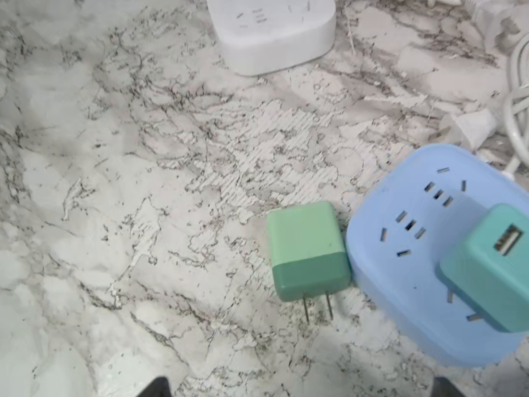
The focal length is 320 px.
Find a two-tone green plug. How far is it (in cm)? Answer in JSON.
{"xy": [308, 250], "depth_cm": 17.9}
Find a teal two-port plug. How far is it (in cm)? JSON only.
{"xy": [515, 264], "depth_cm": 11.8}
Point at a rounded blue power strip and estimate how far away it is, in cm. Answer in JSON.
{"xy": [378, 264], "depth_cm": 16.8}
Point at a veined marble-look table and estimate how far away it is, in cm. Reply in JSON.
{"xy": [56, 186], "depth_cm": 23.9}
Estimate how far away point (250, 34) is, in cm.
25.2
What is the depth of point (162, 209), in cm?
22.5
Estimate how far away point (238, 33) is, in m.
0.25
